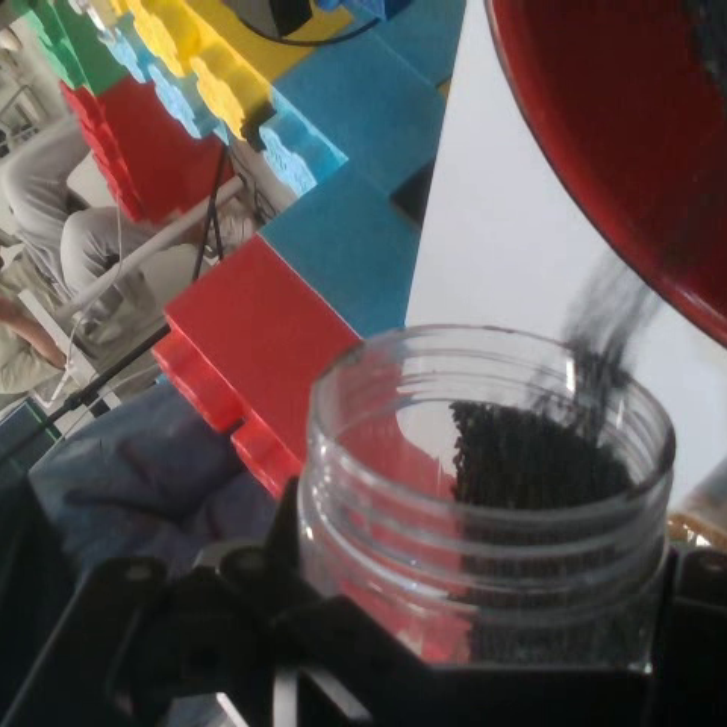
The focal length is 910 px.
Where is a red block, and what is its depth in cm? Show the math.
Pixel: (253, 336)
Edges: (205, 417), (327, 305)
Apparent size = √((327 − 205)² + (417 − 305)²) = 166 px
Actual size ≈ 18.7 cm
Depth = focal length × actual size ÷ apparent size = 910 × 18.7 ÷ 166 = 102.5 cm
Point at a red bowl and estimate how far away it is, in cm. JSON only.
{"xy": [620, 102], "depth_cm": 20.8}
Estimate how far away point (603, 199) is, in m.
0.213
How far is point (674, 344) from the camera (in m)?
0.339
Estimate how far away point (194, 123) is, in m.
1.390
